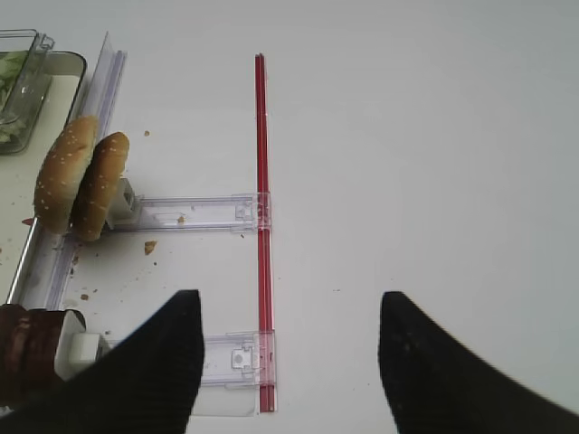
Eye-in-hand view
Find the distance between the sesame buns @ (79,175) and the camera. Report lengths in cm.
about 26.6 centimeters

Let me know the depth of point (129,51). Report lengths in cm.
about 46.1 centimeters

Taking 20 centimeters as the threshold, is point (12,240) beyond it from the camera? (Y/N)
Y

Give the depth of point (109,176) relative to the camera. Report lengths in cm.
about 28.1 centimeters

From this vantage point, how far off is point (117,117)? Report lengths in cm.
about 40.9 centimeters

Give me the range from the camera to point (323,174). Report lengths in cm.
about 37.8 centimeters

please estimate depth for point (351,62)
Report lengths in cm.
about 46.5 centimeters

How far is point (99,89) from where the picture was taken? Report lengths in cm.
about 42.5 centimeters

